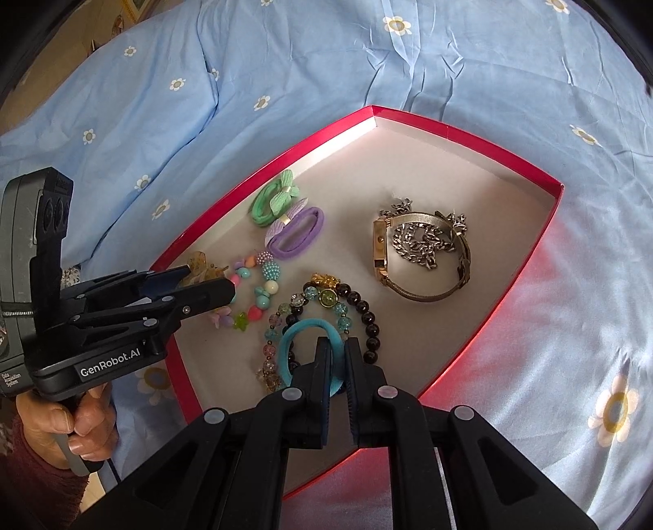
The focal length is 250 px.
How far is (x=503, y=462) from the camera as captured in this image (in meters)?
0.04

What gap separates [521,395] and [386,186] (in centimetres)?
17.4

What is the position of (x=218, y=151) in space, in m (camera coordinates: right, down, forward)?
(-0.201, -0.227, 0.371)

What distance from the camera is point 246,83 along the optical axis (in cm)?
45.3

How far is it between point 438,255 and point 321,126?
0.27 metres

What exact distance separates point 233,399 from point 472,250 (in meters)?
0.17

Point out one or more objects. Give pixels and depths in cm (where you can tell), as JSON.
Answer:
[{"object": "red-rimmed tray", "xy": [254, 179], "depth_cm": 20.6}, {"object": "blue hair tie", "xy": [293, 339]}, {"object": "dark beaded bracelet", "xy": [367, 318]}, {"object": "silver chain", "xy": [420, 244]}]

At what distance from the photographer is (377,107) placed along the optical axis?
0.22m

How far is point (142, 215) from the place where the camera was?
372 mm

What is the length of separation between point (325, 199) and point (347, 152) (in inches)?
2.76

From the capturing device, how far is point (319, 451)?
0.11 m

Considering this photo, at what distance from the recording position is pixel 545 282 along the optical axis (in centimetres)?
11.3

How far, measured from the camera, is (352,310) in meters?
0.14

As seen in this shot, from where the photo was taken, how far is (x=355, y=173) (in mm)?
207

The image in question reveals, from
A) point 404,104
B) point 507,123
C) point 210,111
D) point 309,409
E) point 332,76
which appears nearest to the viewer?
point 309,409

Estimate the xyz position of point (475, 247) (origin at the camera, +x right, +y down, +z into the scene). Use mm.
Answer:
(91, -21, 140)

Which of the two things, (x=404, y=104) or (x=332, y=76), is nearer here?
(x=404, y=104)

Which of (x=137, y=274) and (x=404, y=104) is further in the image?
(x=404, y=104)
